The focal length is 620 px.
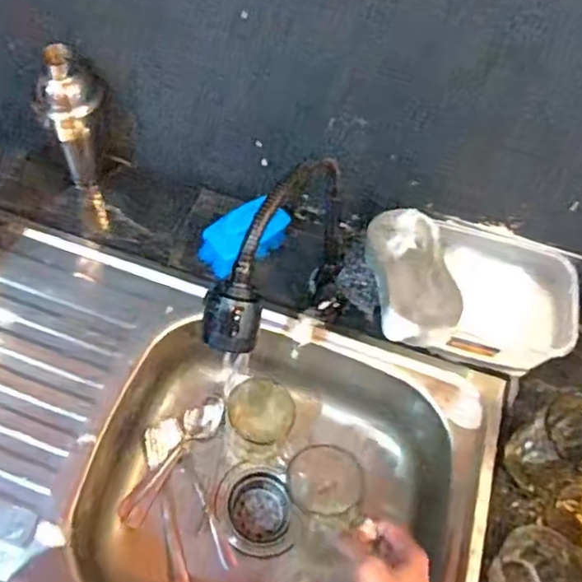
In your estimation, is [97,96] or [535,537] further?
[97,96]

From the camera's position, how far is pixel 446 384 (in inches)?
29.55

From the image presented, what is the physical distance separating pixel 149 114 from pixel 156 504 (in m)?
0.48

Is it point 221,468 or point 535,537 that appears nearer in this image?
point 535,537

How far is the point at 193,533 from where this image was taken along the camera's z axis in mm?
739

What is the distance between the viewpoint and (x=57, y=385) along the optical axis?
690 millimetres

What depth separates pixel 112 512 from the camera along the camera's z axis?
2.315 feet

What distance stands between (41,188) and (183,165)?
0.20 m

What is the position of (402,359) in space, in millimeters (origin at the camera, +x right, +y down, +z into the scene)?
(127, 79, 762)

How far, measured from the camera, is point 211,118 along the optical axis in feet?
2.54

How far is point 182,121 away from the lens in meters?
0.78

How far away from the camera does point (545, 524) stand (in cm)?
66.1

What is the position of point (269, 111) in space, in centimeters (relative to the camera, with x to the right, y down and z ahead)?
(-2.9, -21.8, 74.3)

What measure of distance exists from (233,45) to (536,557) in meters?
0.63

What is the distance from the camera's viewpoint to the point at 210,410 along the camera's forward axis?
31.08 inches

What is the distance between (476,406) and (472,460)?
0.06 m

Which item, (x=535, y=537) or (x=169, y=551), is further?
(x=169, y=551)

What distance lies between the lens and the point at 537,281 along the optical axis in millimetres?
805

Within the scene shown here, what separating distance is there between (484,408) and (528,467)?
8.0 cm

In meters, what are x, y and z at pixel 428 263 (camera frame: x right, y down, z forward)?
(0.142, -0.032, 0.676)

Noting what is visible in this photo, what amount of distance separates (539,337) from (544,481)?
6.43 inches
